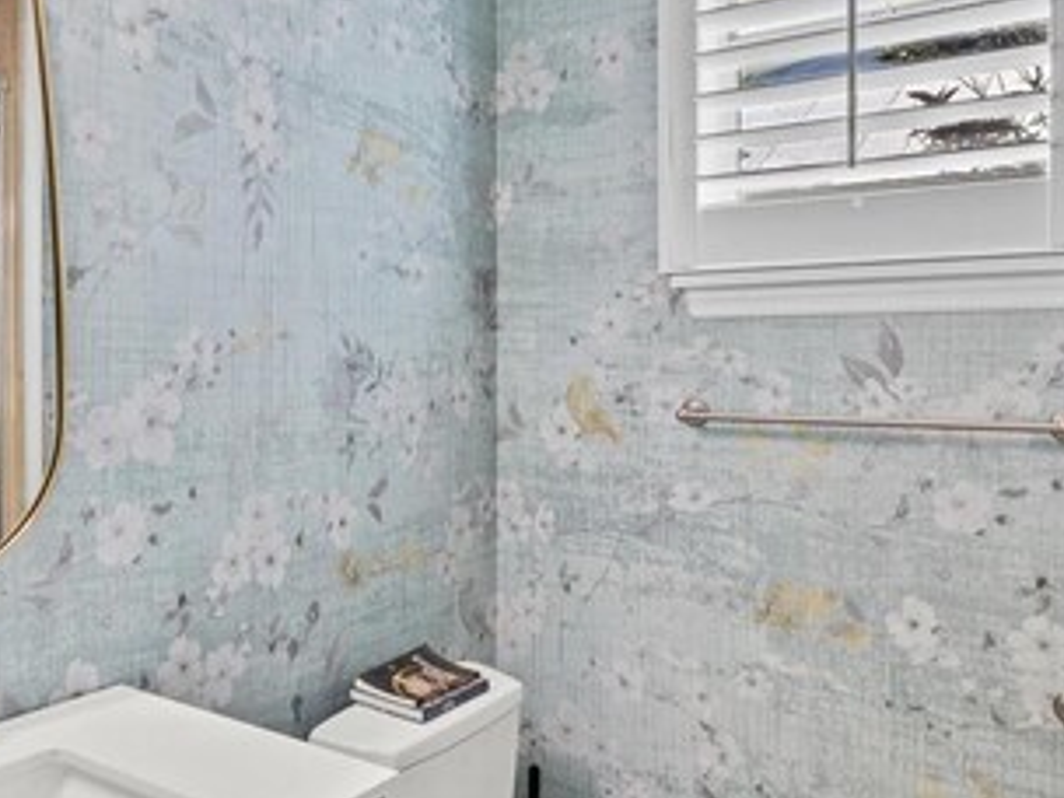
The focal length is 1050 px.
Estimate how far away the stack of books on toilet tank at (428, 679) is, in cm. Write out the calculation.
Endpoints: (349, 695), (490, 682)
Actual size ~ 23.3 cm
Size in pixels = sqrt((490 - 349)**2 + (695 - 682)**2) = 142 px
Distance = focal length * actual size / size in pixels = 1050 * 23.3 / 142 = 172.3 cm
